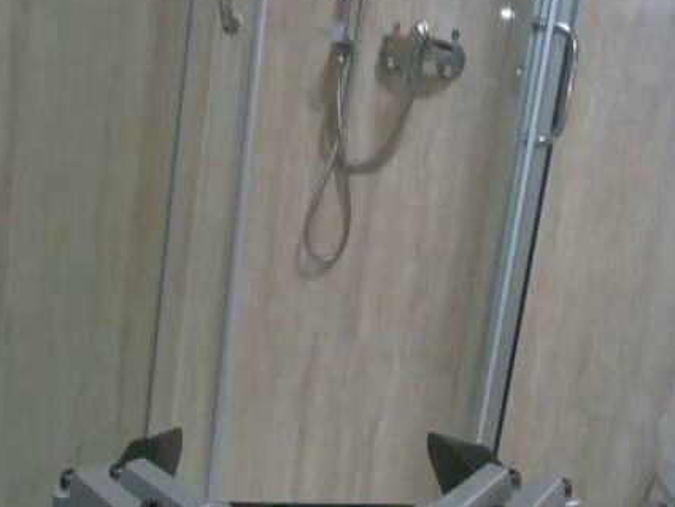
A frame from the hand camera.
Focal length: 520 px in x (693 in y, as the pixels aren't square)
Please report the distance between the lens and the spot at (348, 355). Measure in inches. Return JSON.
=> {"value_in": 50.7}
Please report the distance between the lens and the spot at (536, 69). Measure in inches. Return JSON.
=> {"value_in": 34.6}
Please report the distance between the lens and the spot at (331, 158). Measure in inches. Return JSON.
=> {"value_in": 51.2}
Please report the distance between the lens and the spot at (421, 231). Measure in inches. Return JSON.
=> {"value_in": 49.9}
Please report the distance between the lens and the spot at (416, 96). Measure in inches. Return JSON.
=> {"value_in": 50.2}
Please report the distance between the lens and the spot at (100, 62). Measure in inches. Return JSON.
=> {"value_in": 37.0}
